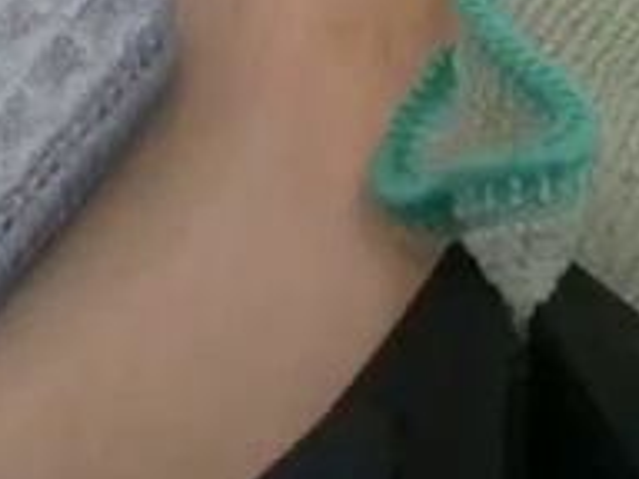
The surface at (510, 171) and the surface at (94, 327) sit about 4 centimeters from each other.
The distance from the camera to the surface at (208, 474) comes out to 10 centimeters.
The vector from the surface at (367, 151) to the surface at (114, 344) has a length of 3 centimeters.
Seen from the camera, the surface at (94, 327) lies at a depth of 11 centimeters.
distance from the surface at (208, 474) to the surface at (104, 410) is roughly 1 centimeter
In this image, the depth of the surface at (114, 344) is roughly 11 centimeters.
